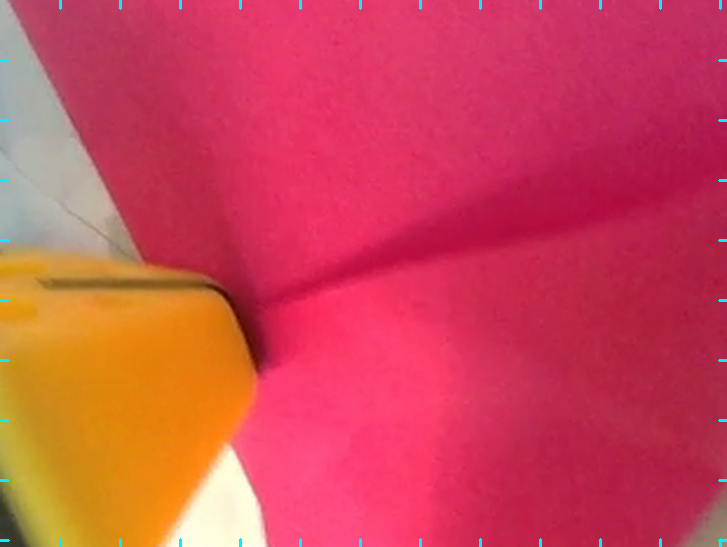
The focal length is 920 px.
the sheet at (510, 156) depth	85 mm.
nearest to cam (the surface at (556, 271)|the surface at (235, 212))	The surface at (556, 271).
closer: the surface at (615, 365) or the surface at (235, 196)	The surface at (615, 365).
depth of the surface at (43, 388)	85 mm.
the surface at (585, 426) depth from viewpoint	90 mm.
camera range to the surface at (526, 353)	91 mm.
